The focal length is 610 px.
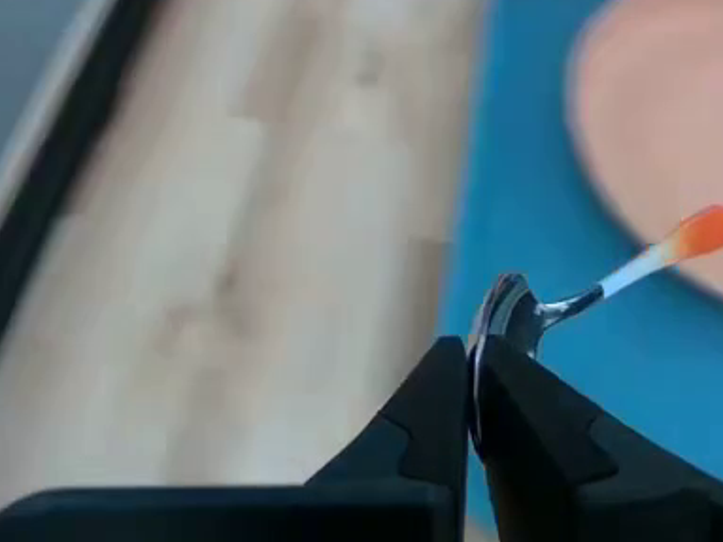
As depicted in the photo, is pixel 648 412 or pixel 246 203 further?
pixel 246 203

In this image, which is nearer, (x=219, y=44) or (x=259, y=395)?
(x=259, y=395)

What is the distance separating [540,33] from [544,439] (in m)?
0.404

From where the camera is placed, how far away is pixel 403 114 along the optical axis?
15.26 inches

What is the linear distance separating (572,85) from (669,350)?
0.168 m

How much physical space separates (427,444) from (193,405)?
0.272 metres

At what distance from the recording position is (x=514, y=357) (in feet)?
0.305

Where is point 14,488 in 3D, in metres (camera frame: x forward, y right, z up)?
(0.302, -0.162, -0.102)

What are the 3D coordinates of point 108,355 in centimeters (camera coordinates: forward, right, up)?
(32.7, -12.9, -4.4)

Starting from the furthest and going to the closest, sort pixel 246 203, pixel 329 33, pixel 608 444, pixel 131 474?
pixel 329 33, pixel 246 203, pixel 131 474, pixel 608 444

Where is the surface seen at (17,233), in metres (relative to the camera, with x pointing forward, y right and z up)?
(0.335, -0.179, 0.020)

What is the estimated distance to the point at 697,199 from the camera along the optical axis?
35.8 centimetres

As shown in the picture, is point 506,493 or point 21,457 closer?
point 506,493

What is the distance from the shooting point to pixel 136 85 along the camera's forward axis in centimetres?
39.0

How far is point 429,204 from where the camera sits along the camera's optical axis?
362 millimetres

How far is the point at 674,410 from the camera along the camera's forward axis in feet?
1.025

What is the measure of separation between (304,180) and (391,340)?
111mm

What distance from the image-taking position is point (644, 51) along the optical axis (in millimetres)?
386

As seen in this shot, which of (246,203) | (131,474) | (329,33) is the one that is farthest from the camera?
(329,33)

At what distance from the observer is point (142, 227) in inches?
13.94

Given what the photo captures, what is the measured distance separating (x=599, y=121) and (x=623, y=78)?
4.1 centimetres

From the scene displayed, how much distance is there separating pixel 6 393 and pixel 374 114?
9.98 inches

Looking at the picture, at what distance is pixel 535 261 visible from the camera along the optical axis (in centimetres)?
34.6
